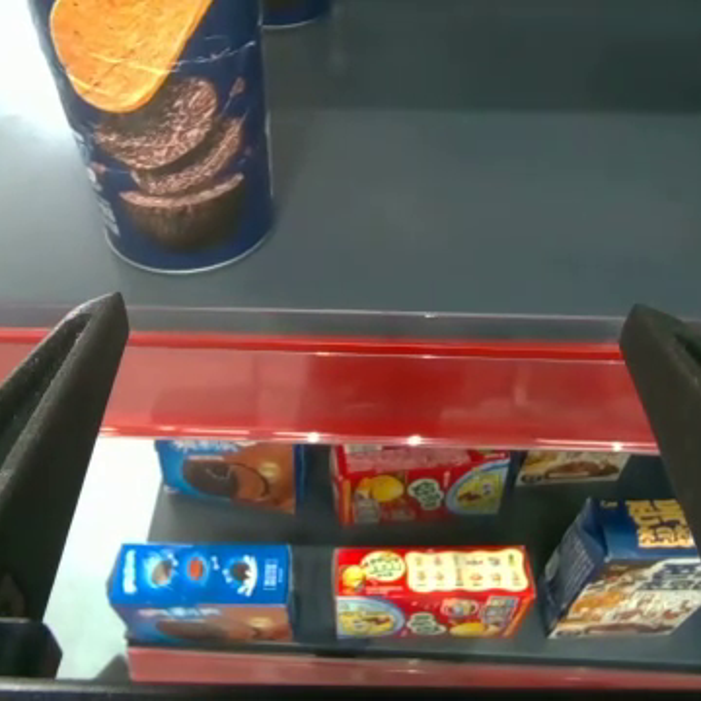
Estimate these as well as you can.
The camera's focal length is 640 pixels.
Of the snack box at <425, 592> and the can at <156, 61>, the one farther from the camera is the snack box.
The true length of the snack box at <425, 592>, not its pixel size, is 14.6 cm.
The straight-line distance between the snack box at <425, 592> and the dark grey shelf board at <563, 158> is 32.1 cm.
